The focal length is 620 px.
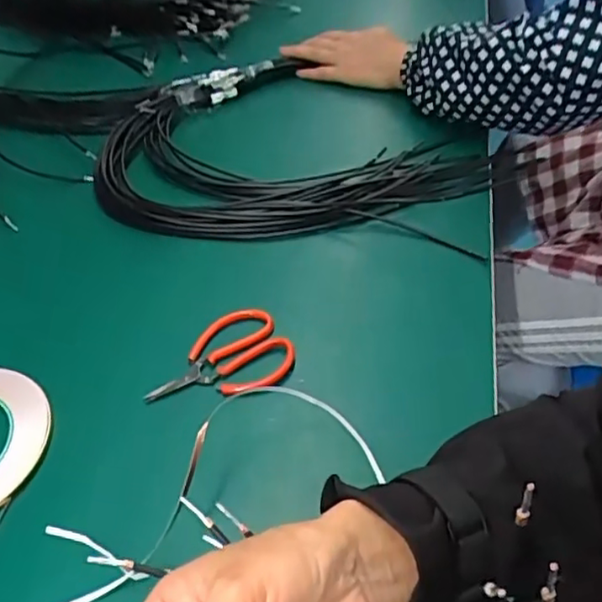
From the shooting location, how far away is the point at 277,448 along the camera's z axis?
44.5 cm

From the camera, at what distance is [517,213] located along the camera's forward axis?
3.622 feet

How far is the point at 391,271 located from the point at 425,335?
0.063 metres

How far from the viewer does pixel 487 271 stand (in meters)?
0.533

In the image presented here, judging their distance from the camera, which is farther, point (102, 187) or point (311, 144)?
point (311, 144)

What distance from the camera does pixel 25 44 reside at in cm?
93.6

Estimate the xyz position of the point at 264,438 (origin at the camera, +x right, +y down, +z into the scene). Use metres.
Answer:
(-0.026, 0.099, 0.448)

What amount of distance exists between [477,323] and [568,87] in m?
0.222

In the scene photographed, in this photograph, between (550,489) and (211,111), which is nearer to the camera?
(550,489)

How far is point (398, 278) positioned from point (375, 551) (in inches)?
11.50

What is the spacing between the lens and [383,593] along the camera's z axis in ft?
0.911

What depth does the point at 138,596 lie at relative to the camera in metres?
0.369

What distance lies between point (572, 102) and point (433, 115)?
0.157 metres

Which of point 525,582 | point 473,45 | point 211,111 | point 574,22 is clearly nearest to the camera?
point 525,582

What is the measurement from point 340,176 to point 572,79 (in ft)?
0.722

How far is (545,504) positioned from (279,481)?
18.3 centimetres

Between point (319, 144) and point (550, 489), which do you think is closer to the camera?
point (550, 489)

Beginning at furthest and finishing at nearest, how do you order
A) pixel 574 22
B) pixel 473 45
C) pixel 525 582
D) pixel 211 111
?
pixel 211 111, pixel 473 45, pixel 574 22, pixel 525 582

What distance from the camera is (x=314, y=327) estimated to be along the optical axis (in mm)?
513

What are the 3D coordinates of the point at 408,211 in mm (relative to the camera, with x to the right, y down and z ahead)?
(100, -83, 579)

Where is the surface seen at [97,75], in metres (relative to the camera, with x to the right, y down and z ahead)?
(-0.279, -0.310, 0.855)

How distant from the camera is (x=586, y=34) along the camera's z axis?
1.696ft

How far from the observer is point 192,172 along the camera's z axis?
64.8 cm
